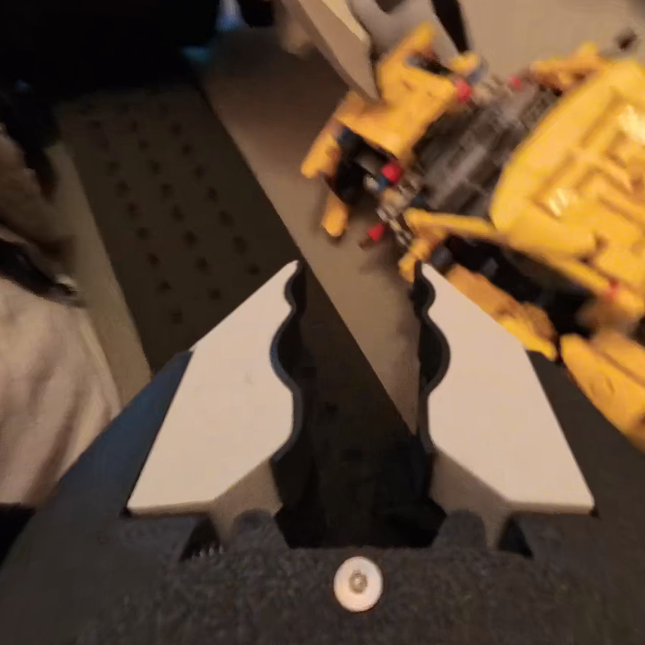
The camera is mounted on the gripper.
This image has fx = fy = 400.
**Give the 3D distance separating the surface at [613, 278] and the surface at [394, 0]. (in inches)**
~7.8 inches

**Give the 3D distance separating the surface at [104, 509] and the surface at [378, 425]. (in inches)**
~5.0 inches

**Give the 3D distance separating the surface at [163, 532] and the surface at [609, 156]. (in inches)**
~5.8 inches

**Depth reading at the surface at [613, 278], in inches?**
~4.2 inches

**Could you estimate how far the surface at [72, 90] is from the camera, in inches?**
~12.0 inches

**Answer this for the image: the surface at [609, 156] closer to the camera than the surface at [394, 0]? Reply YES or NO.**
YES

